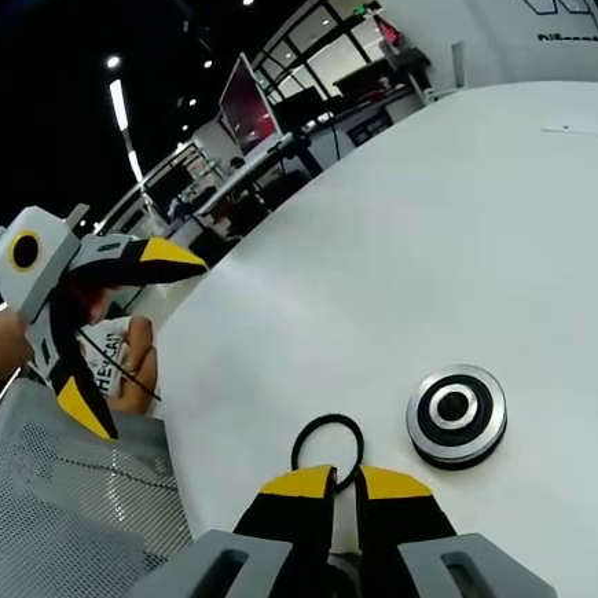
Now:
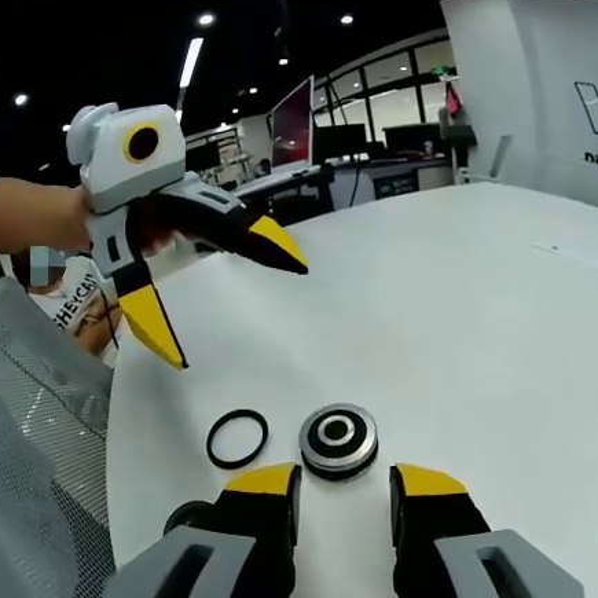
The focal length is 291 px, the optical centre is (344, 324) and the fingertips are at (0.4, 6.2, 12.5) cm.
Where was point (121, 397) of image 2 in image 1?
[181, 444]
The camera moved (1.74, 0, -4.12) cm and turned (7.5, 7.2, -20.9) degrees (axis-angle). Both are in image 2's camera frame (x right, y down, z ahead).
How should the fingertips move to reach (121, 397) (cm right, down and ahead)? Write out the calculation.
In image 1: (181, 444)
Lens distortion: too large to triangulate
Estimated depth ≈ 21.5 cm
Right of the camera ≈ -21.6 cm
Down from the camera ≈ 7.2 cm
From the fingertips = (right, down, depth) − fingertips = (-21.6, 7.2, 21.5) − (0.4, 6.2, 12.5) = (-22.0, 1.0, 9.0) cm
Between the fingers? no
